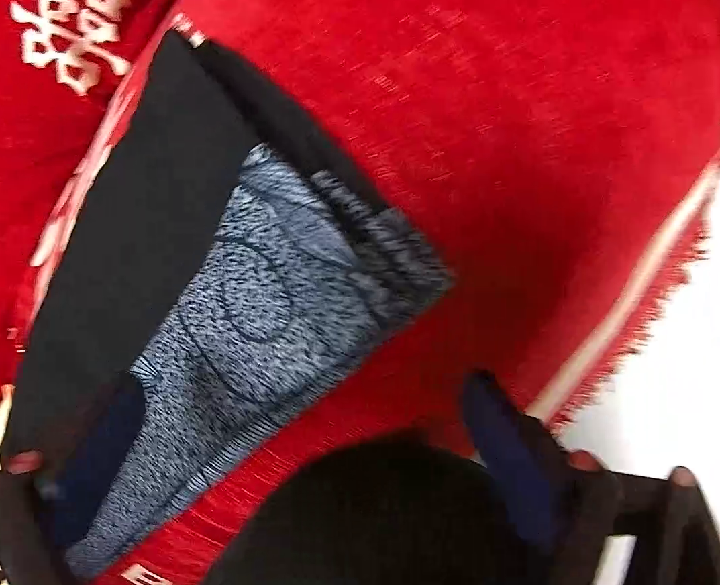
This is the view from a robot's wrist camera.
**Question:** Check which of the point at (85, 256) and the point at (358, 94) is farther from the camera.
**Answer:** point at (85, 256)

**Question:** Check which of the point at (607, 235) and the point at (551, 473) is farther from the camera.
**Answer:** point at (607, 235)

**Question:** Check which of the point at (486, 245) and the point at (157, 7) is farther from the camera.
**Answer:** point at (157, 7)

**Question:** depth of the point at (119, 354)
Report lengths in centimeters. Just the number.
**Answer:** 15.8

